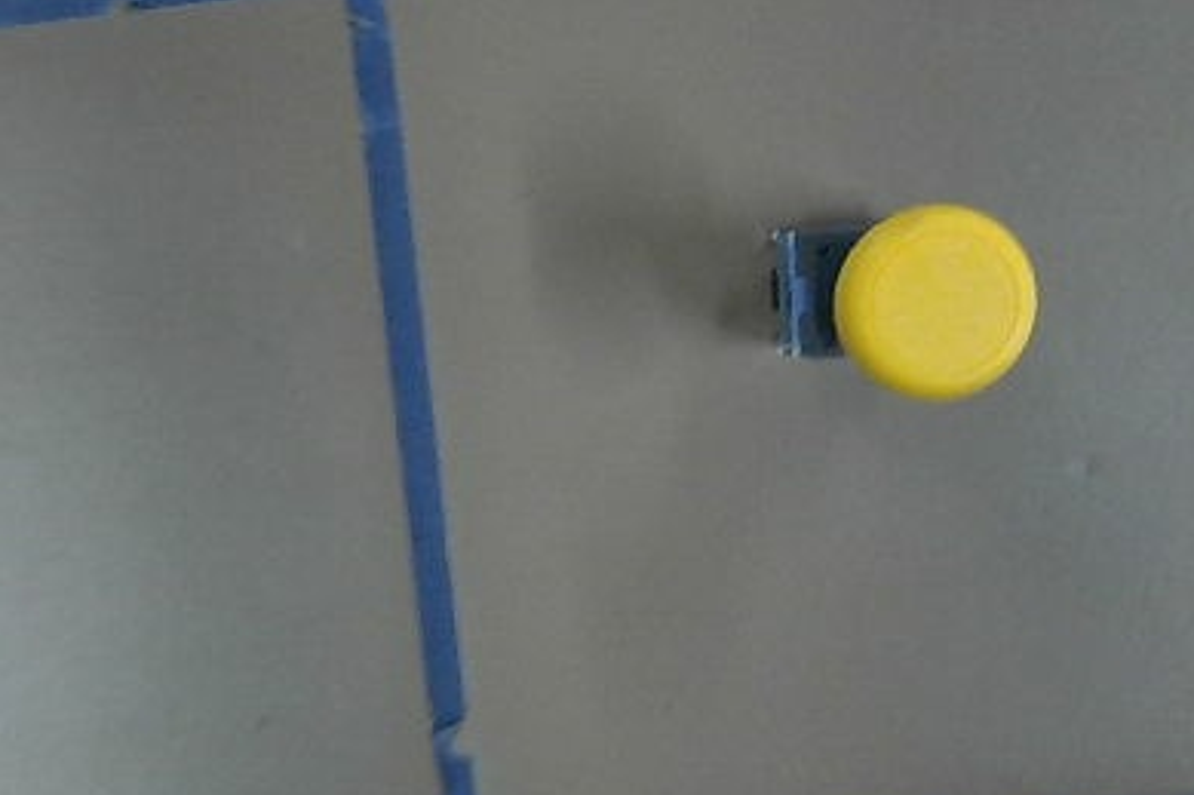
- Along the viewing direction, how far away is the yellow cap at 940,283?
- Looks like 28.2 cm.
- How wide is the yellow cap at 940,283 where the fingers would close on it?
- Roughly 3.8 cm.
